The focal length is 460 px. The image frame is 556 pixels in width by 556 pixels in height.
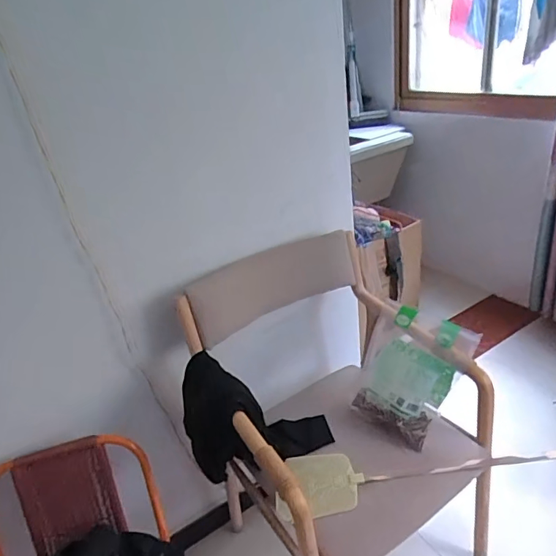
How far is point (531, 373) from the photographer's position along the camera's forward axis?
180.9 cm

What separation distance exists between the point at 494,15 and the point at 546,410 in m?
1.889

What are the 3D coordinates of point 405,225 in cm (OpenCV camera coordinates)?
(44.3, -18.4, 161.0)

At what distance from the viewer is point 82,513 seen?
0.980 meters

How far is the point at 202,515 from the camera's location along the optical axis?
135.3 centimetres

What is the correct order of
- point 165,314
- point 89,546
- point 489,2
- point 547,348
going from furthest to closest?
1. point 489,2
2. point 547,348
3. point 165,314
4. point 89,546

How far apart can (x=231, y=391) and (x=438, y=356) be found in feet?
1.534

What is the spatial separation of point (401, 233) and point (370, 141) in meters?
1.029

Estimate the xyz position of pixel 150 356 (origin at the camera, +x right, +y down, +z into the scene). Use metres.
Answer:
(-0.307, 0.190, 1.120)

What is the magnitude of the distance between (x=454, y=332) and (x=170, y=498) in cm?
89.9

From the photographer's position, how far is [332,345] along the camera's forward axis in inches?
51.66

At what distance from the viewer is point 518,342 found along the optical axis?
197.3cm

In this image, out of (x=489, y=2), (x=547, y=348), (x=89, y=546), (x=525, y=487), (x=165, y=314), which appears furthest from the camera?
(x=489, y=2)

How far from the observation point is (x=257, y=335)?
119.4cm

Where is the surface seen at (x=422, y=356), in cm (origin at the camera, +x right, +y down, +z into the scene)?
(32.7, 17.8, 104.9)

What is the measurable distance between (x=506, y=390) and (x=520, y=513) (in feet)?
1.916

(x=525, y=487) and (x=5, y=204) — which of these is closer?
(x=5, y=204)

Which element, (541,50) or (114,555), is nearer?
(114,555)

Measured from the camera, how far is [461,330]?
1031 millimetres

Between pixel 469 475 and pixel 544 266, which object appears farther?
pixel 544 266

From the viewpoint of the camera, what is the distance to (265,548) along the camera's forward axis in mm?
1330

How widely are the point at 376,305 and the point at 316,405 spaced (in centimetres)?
30.4

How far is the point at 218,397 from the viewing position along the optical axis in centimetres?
102.2
